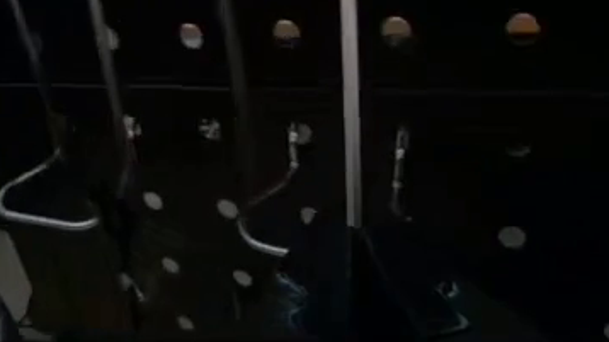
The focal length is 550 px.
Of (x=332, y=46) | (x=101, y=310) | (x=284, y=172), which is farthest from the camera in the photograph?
(x=101, y=310)

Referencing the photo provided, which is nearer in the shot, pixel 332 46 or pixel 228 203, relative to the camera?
pixel 332 46

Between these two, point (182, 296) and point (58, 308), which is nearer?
point (182, 296)

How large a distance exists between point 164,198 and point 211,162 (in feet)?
0.094

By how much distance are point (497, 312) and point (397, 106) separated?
9.3 cm

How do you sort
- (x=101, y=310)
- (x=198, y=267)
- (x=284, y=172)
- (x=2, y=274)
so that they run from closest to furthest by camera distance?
(x=284, y=172)
(x=198, y=267)
(x=101, y=310)
(x=2, y=274)

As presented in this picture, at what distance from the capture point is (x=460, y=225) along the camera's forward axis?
0.167m

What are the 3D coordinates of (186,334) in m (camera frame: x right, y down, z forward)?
(-0.050, 0.068, 0.238)

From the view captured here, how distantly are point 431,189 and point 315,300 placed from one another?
0.103m

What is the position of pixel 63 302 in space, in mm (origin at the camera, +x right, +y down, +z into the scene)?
(-110, 60, 256)

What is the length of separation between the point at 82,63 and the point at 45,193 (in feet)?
0.189

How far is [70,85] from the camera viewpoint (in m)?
0.188

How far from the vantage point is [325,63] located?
0.152 metres

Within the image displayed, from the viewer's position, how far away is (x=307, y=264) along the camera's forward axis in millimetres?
77

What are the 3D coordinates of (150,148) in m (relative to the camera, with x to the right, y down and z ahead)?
(-0.054, -0.008, 0.192)

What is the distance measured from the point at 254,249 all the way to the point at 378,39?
3.57 inches

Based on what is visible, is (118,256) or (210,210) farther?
(118,256)

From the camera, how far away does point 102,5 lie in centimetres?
16.6

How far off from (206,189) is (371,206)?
2.30 inches

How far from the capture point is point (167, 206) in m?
0.204

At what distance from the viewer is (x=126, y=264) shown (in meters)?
0.228

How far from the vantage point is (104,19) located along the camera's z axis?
0.169m

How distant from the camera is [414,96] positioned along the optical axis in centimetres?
14.9
